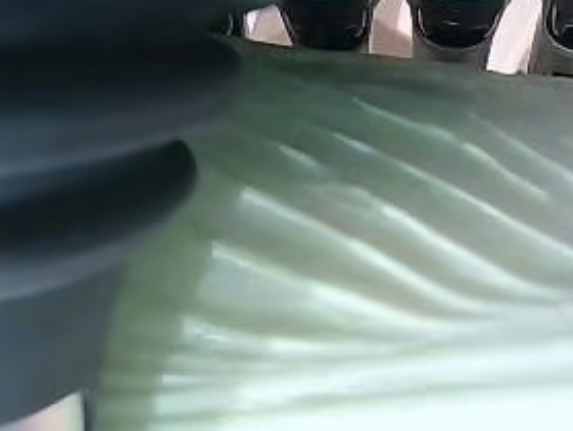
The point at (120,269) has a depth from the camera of 7.5 cm.
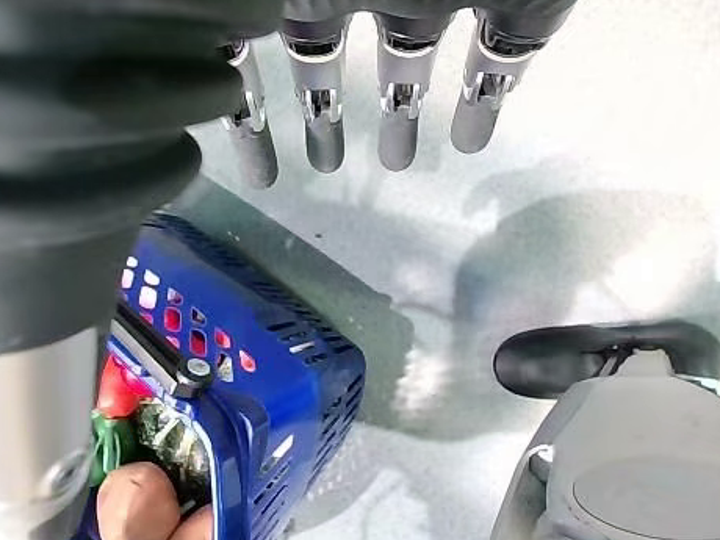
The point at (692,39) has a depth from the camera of 53.4 cm.
